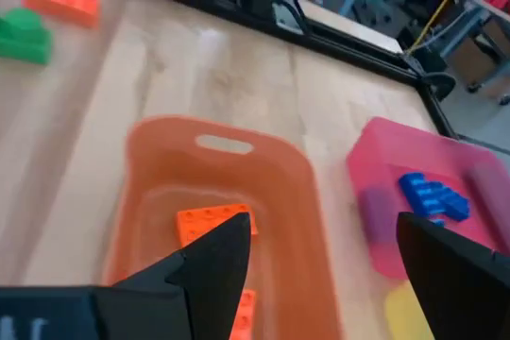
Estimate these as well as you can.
Teleop check — nudging the hand 500 millimeters forward, would it still be short of the green block located at (x=21, y=38)?
No
In the tool frame, what's the up-or-down component of the offset to the green block located at (x=21, y=38) from the tool axis?
On the wrist cam picture, the green block located at (x=21, y=38) is away from where the fingers aim, vertically, by 72 millimeters up.
Is the green block located at (x=21, y=38) found on the right side of the jaws from the camera's view?
No
